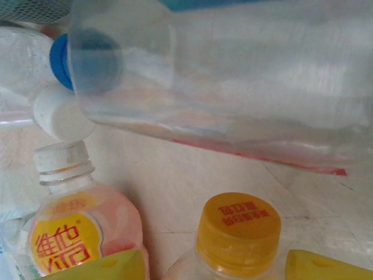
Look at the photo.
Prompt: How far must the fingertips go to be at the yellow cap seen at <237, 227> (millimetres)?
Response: 18 millimetres

